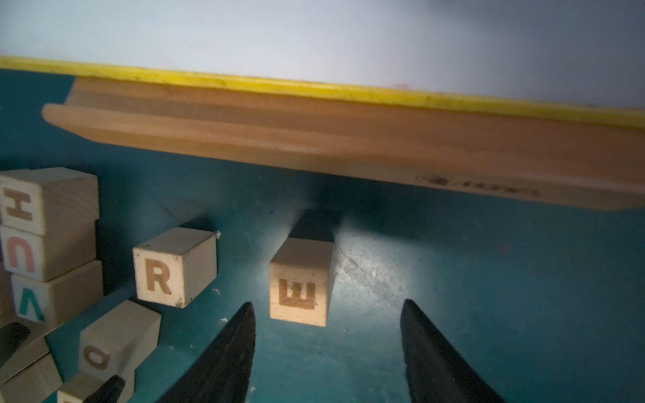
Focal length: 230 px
The camera depth at the wooden ledge at 314,140 is 6.7 centimeters.
Weighing point 330,95 against point 556,298 for camera distance, the nearer is point 330,95.
From the lens, point 85,43 is about 7.7 centimeters away.
Comparing how far point 466,390 and point 113,243 are from the camera, the nearer is point 466,390.
The depth of point 156,166 is 14.6 centimeters.
Point 81,165 appears at a camera distance of 15.5 centimeters.
The distance of the wooden ledge at 314,140 from point 81,165 is about 18.5 centimeters.
The Euclidean distance from point 85,43 to point 466,390 measures 15.2 centimeters.
